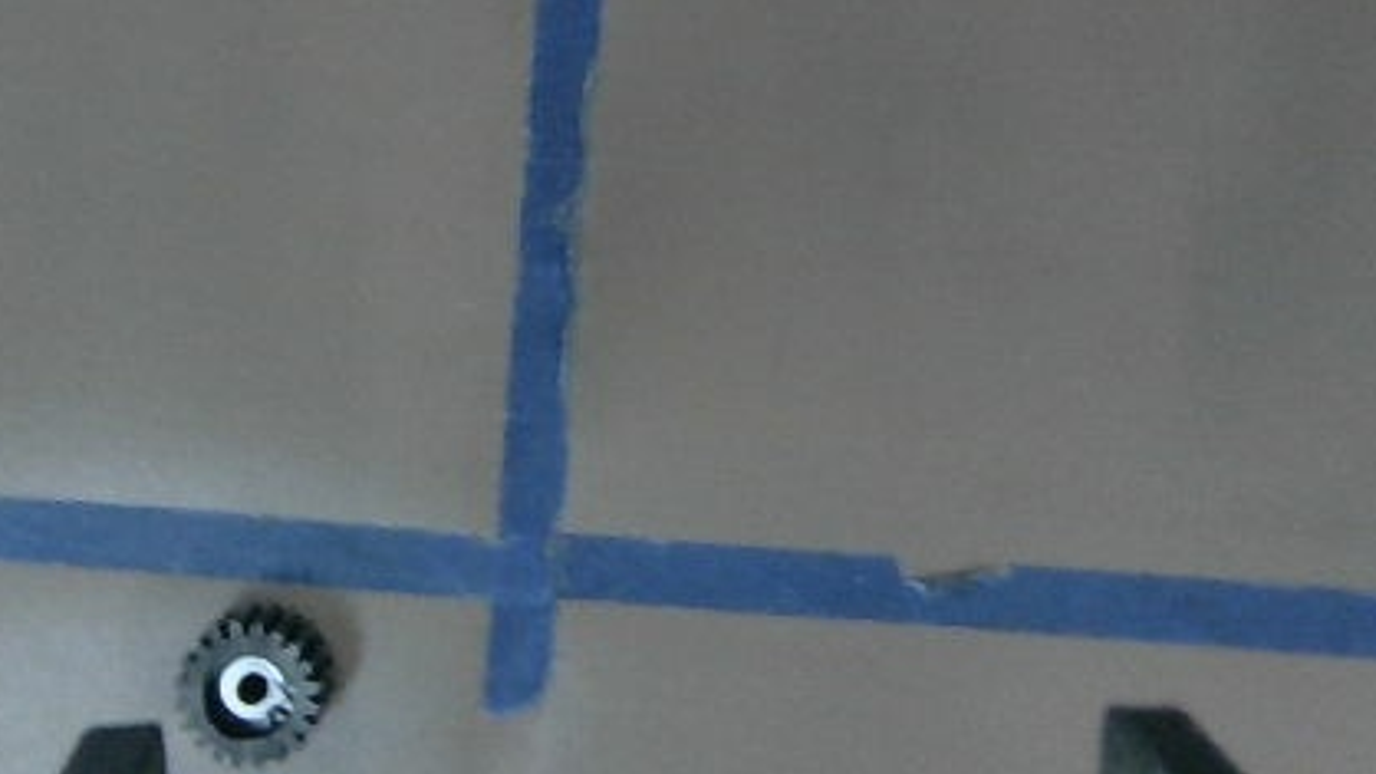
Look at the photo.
Q: Can I get the width of the bearing gear? No need to be exact.
A: 24 millimetres.
Q: From this vantage point, how far off is the bearing gear? No need to be exact.
A: 230 millimetres.
